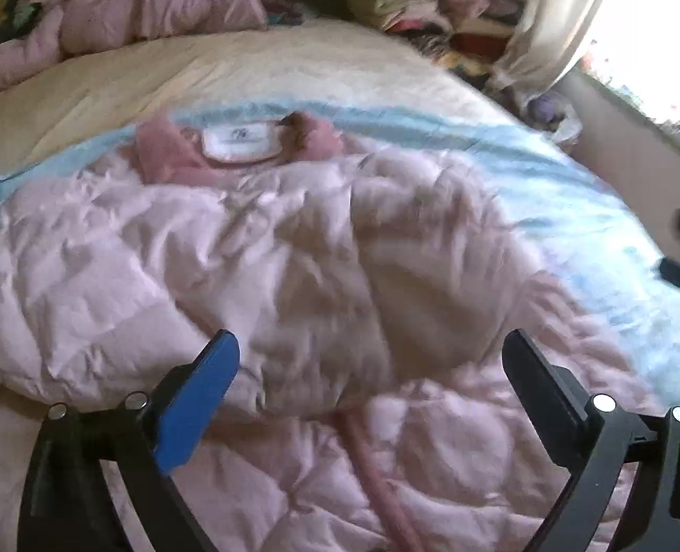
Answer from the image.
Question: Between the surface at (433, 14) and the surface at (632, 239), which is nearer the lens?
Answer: the surface at (632, 239)

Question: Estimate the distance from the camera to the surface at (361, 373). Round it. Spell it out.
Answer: nineteen centimetres

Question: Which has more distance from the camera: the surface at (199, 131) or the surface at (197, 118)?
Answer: the surface at (197, 118)

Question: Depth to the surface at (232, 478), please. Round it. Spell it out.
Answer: fourteen centimetres

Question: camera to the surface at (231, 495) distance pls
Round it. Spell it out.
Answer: thirteen centimetres

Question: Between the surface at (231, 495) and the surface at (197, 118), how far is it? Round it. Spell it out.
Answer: forty-two centimetres

